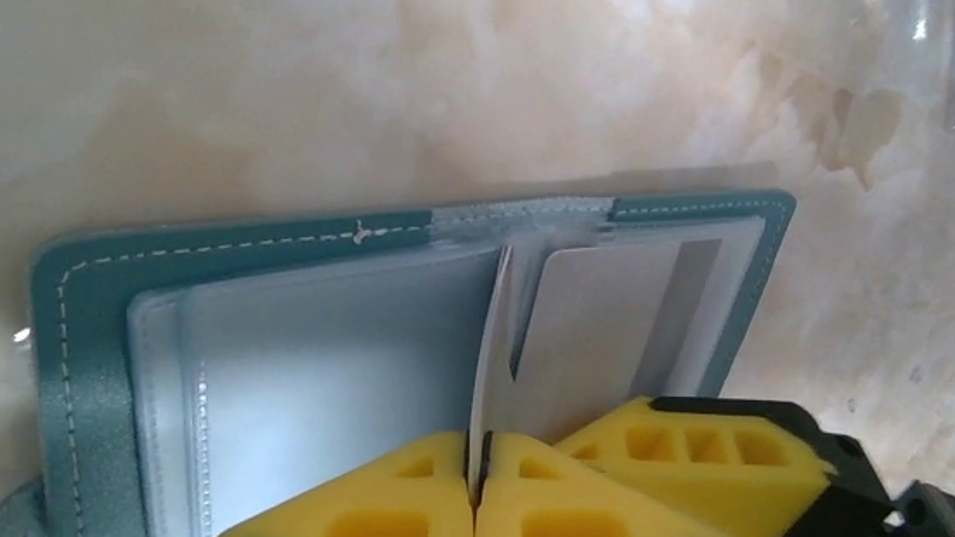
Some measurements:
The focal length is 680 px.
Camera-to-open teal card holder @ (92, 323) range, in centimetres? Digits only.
9.5

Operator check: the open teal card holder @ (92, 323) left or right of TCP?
left

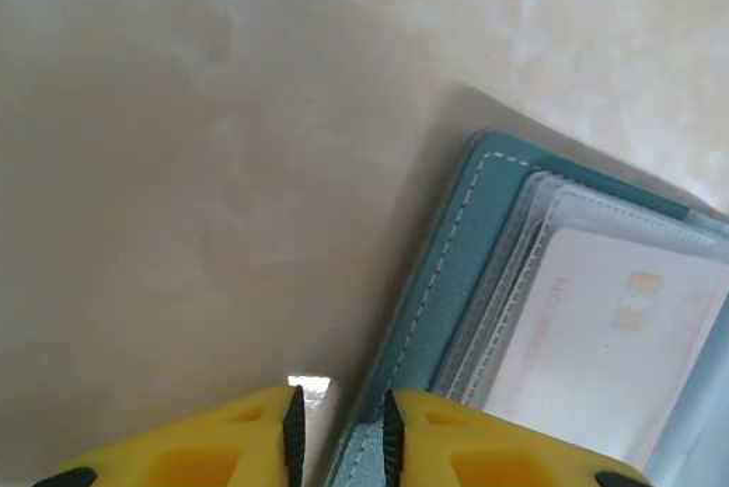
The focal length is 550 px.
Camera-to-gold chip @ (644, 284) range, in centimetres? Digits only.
10.6

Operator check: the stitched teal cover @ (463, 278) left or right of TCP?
right

